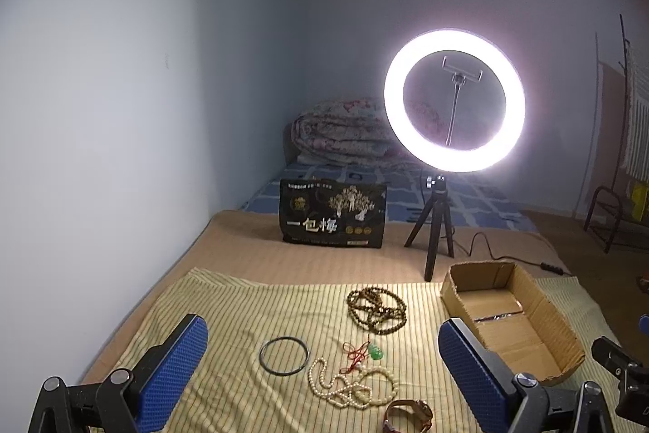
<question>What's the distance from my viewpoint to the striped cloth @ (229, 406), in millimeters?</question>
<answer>299 mm</answer>
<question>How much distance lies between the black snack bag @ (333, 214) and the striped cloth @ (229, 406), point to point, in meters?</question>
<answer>0.440 m</answer>
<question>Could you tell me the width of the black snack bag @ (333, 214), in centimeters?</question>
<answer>14.9 cm</answer>
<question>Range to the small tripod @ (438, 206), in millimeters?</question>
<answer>513 mm</answer>
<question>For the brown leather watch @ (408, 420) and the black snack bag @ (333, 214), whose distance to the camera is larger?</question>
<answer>the black snack bag</answer>
